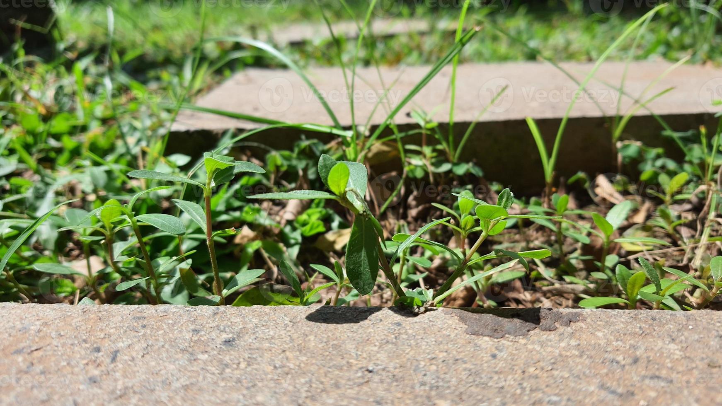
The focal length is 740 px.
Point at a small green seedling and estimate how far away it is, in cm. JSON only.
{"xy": [201, 217], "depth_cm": 36.8}
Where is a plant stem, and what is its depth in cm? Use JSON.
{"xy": [211, 244], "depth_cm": 36.8}
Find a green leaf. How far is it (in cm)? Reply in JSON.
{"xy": [295, 195], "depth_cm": 33.1}
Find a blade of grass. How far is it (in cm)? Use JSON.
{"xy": [589, 78], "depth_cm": 48.3}
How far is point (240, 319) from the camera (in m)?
0.342
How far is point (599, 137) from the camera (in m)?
0.551
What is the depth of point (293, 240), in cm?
47.2
